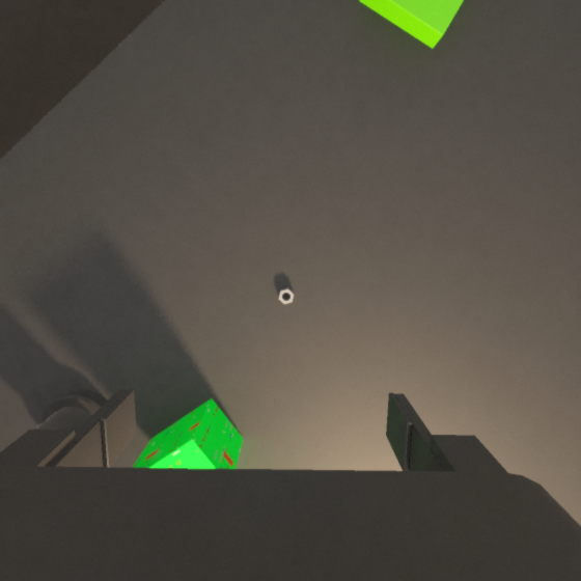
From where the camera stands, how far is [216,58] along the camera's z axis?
0.40m

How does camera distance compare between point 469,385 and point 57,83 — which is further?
point 57,83

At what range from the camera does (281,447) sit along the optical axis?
0.48 m

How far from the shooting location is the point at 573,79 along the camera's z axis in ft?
1.30

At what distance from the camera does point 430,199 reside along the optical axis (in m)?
0.42

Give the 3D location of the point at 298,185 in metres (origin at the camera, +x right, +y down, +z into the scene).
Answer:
(0.009, -0.119, 0.420)

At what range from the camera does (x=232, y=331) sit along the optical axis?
1.482 feet

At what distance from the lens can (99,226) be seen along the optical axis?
1.417 feet

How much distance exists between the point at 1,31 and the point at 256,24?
38.1 cm

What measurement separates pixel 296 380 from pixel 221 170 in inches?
10.43

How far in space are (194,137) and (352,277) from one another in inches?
9.40

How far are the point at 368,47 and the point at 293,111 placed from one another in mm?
102

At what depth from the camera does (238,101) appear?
40.5 cm

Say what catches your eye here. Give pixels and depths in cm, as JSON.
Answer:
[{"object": "nut", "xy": [283, 300], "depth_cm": 43.5}, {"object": "box", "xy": [195, 442], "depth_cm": 38.1}]

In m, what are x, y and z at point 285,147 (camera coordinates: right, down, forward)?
(-0.005, -0.159, 0.413)

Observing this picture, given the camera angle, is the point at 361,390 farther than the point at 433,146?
Yes

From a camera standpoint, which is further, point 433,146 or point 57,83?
point 57,83

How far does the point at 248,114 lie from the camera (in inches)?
16.03
